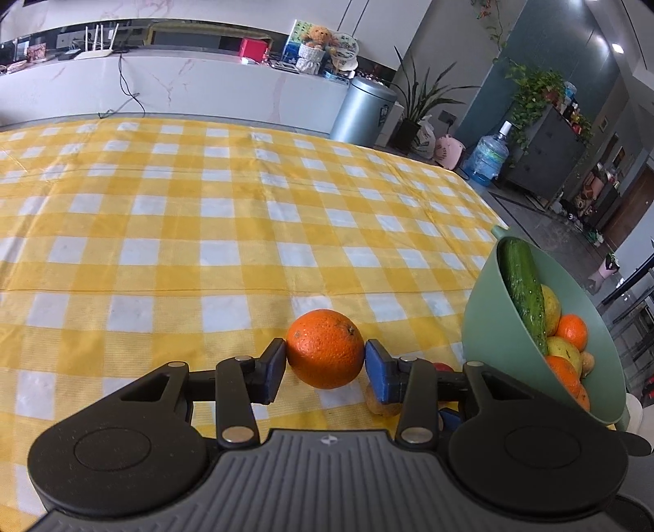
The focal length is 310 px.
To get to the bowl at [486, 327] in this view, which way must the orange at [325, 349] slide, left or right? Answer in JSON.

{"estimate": "right"}

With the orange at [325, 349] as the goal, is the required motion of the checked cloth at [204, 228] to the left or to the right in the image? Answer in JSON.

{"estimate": "right"}

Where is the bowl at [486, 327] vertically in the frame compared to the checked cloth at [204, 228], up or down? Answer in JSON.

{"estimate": "down"}

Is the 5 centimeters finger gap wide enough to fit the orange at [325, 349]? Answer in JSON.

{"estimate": true}

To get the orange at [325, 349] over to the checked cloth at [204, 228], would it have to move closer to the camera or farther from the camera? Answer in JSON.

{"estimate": "farther"}

